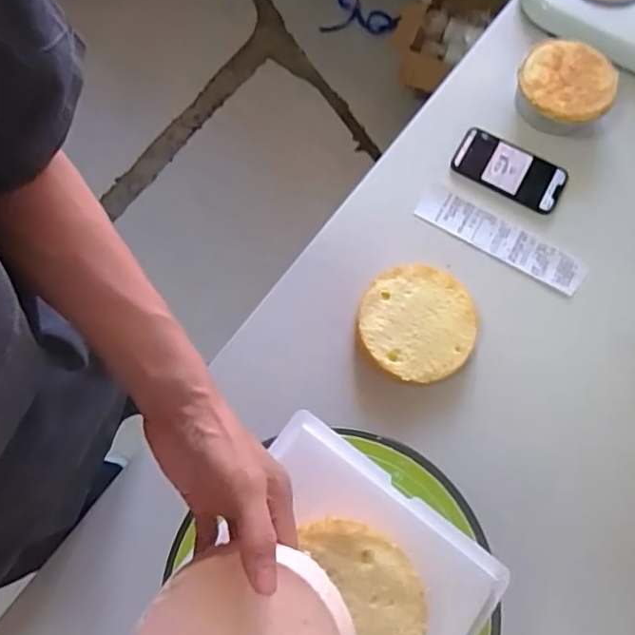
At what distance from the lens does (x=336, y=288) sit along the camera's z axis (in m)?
0.93

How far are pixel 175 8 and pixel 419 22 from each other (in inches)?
32.80

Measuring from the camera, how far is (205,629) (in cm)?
38.3

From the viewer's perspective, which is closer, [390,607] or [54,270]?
[54,270]

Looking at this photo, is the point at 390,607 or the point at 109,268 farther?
the point at 390,607

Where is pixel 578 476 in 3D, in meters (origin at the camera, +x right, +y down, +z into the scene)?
(0.332, 0.200, 0.718)

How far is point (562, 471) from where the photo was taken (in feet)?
2.38

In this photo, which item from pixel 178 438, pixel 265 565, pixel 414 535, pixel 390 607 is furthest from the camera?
pixel 414 535

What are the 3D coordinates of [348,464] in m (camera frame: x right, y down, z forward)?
(0.029, 0.134, 0.529)

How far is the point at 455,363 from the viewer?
662 millimetres

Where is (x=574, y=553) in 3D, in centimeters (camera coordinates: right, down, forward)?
(30.4, 27.6, 67.4)

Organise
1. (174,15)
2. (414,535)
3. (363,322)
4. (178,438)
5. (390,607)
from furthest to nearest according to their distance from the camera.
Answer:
(174,15), (363,322), (414,535), (390,607), (178,438)

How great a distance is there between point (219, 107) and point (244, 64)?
0.485 feet

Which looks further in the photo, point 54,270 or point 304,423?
point 304,423

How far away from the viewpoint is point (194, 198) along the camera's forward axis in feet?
5.47

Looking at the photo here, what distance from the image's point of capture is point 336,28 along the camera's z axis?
5.618 ft

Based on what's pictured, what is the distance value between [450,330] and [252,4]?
5.086ft

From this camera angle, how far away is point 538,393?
75.7cm

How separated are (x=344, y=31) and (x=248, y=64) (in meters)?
0.33

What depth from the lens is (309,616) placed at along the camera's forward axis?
1.223ft

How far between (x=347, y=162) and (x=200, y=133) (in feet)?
1.48

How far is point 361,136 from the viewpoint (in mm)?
1606

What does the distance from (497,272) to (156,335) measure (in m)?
0.56
